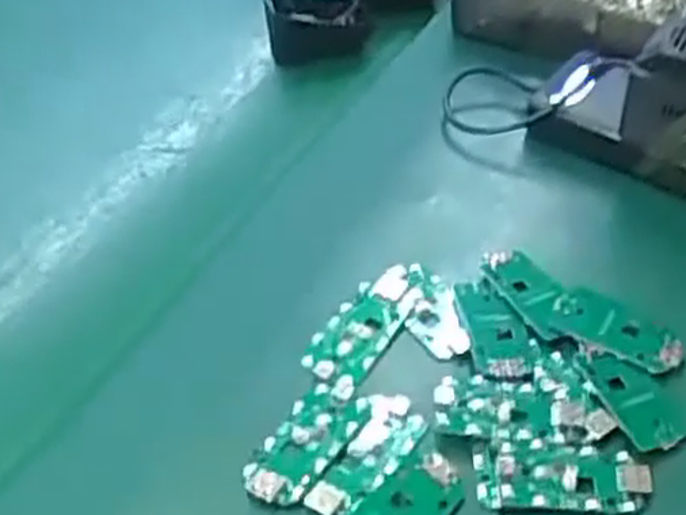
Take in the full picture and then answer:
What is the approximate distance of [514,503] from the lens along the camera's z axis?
399 mm

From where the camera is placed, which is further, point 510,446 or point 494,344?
point 494,344

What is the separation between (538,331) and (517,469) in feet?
0.263

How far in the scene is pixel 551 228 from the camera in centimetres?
54.7

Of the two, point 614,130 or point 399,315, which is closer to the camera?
point 399,315

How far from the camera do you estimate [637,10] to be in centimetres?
63.7

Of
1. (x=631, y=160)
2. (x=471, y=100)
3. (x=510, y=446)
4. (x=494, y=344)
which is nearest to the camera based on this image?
(x=510, y=446)

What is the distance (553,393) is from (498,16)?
296mm

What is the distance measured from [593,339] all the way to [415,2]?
339 mm

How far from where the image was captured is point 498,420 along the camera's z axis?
426 millimetres

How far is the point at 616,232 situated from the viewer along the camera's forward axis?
529 mm

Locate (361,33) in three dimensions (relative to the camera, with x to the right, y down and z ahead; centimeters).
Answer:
(1.3, -14.8, 66.2)

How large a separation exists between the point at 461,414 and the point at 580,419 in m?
0.053

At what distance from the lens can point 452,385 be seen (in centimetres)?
43.8

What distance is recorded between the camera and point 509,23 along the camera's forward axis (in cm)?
63.5

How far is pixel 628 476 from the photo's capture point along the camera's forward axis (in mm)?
404

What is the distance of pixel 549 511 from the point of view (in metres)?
0.399

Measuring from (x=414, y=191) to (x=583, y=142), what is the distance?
101 millimetres

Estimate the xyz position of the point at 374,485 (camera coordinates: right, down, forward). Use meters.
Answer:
(0.014, 0.094, 0.413)

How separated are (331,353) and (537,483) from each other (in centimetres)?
11.7

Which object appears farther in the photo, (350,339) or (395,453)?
(350,339)

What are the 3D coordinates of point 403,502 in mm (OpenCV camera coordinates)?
(25, 99, 403)

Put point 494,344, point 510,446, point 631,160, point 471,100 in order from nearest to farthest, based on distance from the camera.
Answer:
1. point 510,446
2. point 494,344
3. point 631,160
4. point 471,100
